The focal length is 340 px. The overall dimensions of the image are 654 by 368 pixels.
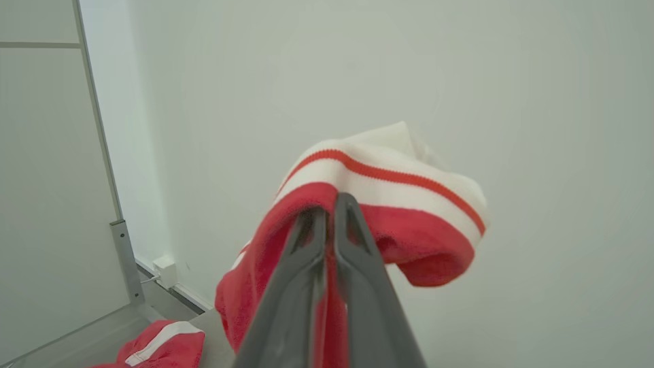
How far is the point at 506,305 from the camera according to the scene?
44.9 cm

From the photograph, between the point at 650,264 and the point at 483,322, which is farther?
the point at 483,322

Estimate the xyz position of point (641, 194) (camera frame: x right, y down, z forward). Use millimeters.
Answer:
(331, 10, 328)

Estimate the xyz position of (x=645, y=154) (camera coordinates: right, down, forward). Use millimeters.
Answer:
(323, -31, 316)

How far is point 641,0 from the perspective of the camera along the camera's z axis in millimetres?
292

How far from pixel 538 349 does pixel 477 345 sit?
84 millimetres

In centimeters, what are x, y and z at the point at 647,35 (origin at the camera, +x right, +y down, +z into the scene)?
(30.2, -14.1, 29.4)

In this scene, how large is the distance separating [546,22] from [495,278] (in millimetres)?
320

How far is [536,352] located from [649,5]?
1.410 ft

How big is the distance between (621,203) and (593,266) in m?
0.084

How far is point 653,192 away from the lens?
32.0 centimetres

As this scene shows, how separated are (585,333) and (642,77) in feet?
1.019

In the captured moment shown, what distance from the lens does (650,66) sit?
297 millimetres

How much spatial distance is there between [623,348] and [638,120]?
279 mm

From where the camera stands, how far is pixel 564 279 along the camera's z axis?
1.304ft

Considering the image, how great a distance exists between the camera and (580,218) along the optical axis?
0.369 meters

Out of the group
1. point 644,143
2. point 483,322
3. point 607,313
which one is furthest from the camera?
point 483,322

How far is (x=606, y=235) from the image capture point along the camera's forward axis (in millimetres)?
357

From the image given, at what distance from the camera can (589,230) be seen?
0.365 m

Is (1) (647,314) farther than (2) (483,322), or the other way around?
(2) (483,322)

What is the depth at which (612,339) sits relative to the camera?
380 mm

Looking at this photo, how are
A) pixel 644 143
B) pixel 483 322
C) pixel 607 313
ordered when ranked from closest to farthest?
pixel 644 143
pixel 607 313
pixel 483 322
